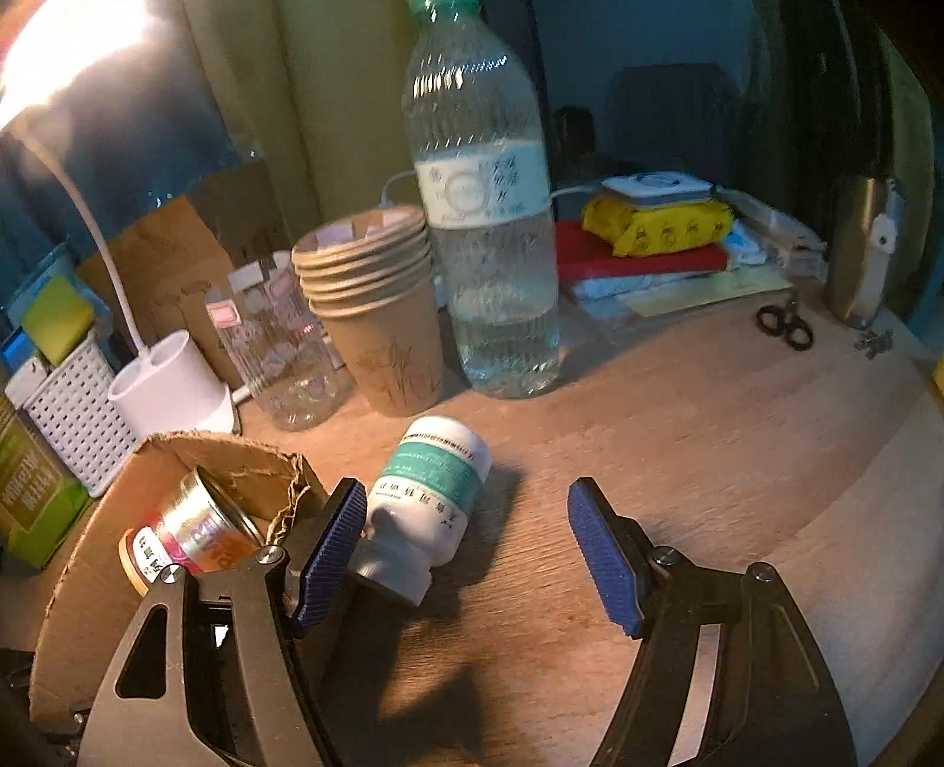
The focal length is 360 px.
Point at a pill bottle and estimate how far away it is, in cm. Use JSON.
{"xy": [420, 501], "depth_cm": 12.8}
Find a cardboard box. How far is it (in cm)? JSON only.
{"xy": [247, 469], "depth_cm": 13.5}
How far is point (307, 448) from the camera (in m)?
0.21
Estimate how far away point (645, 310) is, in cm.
26.1
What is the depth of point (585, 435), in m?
0.19
